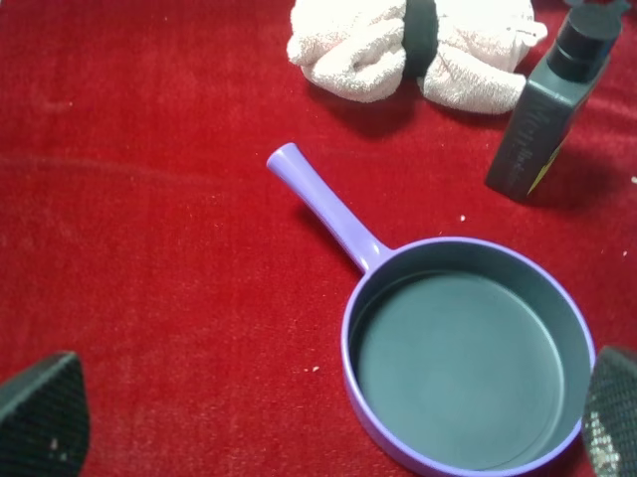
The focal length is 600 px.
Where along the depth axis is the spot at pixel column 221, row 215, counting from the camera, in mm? I'd say 433 millimeters.
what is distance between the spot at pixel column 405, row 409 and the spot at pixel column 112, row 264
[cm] Estimated: 21.3 centimeters.
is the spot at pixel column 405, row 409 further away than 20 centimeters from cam yes
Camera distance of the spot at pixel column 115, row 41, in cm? 52.7 centimeters from the camera.
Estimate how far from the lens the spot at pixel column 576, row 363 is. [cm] About 36.4 centimeters from the camera.
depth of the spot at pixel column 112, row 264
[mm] About 410 millimeters from the camera.
